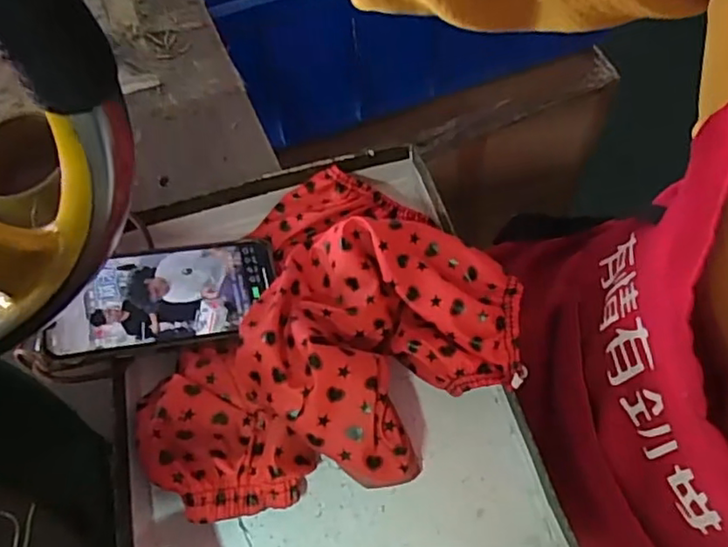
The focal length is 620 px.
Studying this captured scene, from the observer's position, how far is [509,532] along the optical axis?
0.355m

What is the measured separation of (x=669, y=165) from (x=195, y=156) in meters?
0.893

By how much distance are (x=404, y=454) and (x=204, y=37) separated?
0.424 m

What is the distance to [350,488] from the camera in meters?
0.368

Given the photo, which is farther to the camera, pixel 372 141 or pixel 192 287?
pixel 372 141

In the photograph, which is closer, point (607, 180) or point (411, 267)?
point (411, 267)

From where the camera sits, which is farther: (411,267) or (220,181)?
(220,181)

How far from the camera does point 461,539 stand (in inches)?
13.84

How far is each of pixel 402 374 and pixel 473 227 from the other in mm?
715

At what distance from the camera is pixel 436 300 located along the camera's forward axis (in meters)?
0.364

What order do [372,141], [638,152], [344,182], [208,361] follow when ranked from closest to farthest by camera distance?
[208,361] → [344,182] → [372,141] → [638,152]

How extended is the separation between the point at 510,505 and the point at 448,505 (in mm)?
37

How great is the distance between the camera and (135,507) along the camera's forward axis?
36.7cm

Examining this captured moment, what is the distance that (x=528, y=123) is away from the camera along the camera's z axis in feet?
2.885

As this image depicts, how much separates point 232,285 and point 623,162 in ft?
2.892

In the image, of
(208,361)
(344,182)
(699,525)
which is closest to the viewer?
(699,525)

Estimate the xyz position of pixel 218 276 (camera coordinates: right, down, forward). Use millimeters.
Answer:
(-98, 2, 417)

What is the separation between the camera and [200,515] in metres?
0.339

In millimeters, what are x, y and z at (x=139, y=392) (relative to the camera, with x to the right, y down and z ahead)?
(-153, 81, 424)

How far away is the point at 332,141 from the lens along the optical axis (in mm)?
830

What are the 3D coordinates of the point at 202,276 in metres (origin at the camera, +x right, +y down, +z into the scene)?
(-0.107, 0.002, 0.413)

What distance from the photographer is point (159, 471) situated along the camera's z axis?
342 millimetres

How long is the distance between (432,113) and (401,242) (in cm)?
53.7
